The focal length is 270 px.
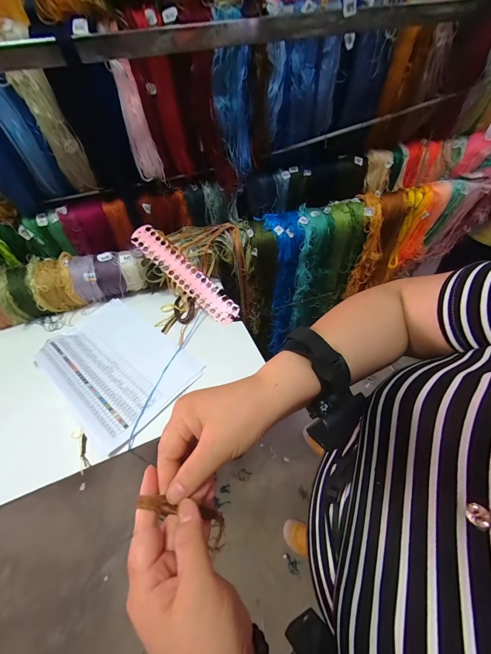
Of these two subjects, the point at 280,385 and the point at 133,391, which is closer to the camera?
the point at 280,385

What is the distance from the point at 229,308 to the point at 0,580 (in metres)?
1.436

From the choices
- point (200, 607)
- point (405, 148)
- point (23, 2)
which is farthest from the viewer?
point (405, 148)

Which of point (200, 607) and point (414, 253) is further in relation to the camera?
point (414, 253)

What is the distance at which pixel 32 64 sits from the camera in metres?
0.469

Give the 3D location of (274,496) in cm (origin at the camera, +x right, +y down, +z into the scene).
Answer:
(13.1, 76.8, 121.0)

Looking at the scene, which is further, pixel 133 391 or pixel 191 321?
pixel 191 321

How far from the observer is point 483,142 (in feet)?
2.682

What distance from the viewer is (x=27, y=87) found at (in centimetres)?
48.6

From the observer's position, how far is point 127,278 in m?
0.608

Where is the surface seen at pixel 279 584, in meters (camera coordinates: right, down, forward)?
(0.128, 0.976, 1.015)

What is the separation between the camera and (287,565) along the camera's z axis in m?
1.062

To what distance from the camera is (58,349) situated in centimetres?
54.1

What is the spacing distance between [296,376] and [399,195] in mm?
700

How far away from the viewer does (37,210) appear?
2.120ft

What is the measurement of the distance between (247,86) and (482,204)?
2.393 feet

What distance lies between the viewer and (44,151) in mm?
569

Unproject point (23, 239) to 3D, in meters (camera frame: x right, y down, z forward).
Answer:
(-0.550, -0.217, 0.665)

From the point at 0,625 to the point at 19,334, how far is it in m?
1.202

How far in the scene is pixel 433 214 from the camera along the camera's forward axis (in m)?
0.734

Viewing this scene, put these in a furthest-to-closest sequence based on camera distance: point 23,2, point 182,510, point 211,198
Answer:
point 211,198 > point 23,2 > point 182,510

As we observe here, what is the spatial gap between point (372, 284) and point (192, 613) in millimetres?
894
